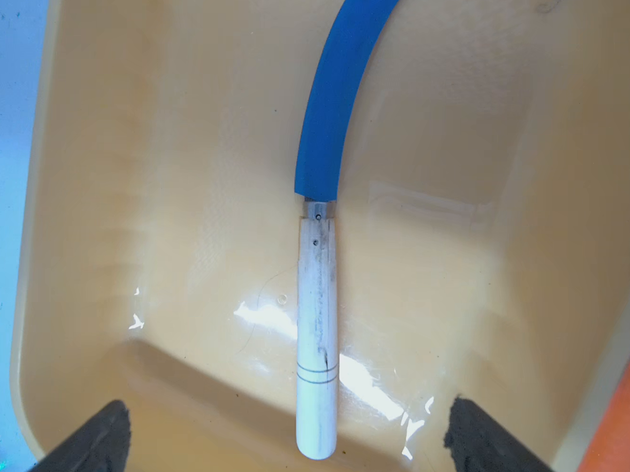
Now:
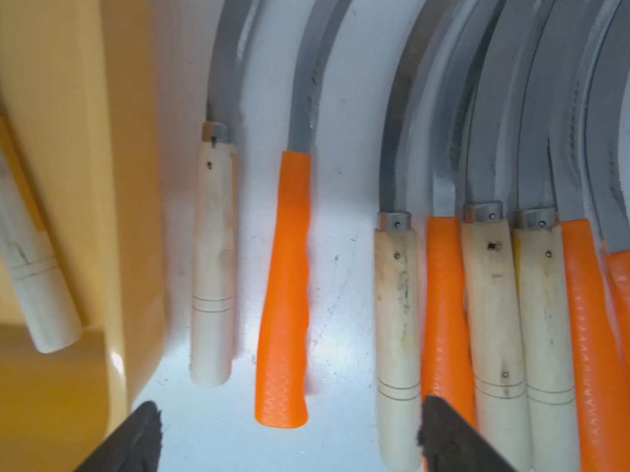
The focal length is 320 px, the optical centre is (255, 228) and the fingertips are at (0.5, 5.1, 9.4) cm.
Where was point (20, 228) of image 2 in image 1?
[330, 336]
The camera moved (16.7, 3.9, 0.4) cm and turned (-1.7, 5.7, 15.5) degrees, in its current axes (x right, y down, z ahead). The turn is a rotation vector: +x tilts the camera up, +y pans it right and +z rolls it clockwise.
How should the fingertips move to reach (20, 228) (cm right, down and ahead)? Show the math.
Same point in image 1: (330, 336)
Lens distortion: small
Corrected for the turn = (330, 336) rotated by (1.7, -5.7, -15.5) degrees = (321, 304)
Parallax in x = 321 - 20 = 301 px
Pixels from centre = 321 - 255 = 66 px
Depth = (focal length · move right - pixels from centre · move ahead) / parallax = (320 · 16.7 - 66 · 0.4) / 301 = (5344 - 26.4) / 301 = 5317.6 / 301 = 17.7 cm
Right of the camera = (x - centre x) · depth / focal length = (20 - 255) · 17.7 / 320 = -13.0 cm
Down from the camera = (y - centre y) · depth / focal length = (228 - 228) · 17.7 / 320 = 0.0 cm
Offset = (right, down, depth) - fingertips = (-13.0, 0.0, 17.7) - (0.5, 5.1, 9.4) = (-13.5, -5.1, 8.3) cm
Is that point where the fingertips would close? no
